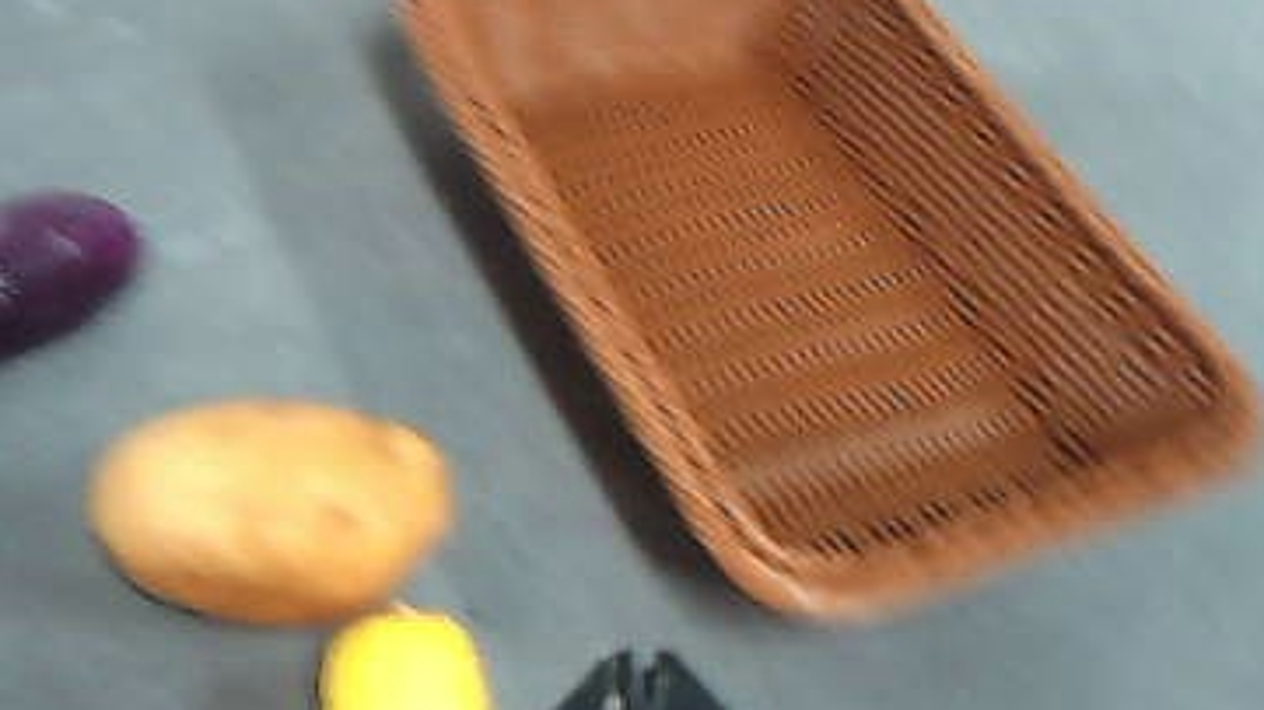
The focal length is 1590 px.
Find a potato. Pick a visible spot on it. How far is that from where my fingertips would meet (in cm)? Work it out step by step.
Where the fingertips would meet: at (638, 704), depth ≈ 13.3 cm
Potato: at (274, 512), depth ≈ 41.0 cm
Forward = object depth − fingertip depth = 41.0 − 13.3 = 27.7 cm
Right of the fingertips ≈ -9.4 cm
Down from the fingertips ≈ 0.6 cm
Straight-line distance = √(forward² + right² + down²) = √(27.7² + (-9.4)² + 0.6²) = 29.3 cm
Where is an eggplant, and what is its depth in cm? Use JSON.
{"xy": [26, 267], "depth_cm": 47.3}
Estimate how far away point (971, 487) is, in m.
0.524
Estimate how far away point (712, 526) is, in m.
0.426
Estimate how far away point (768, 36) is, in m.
0.647
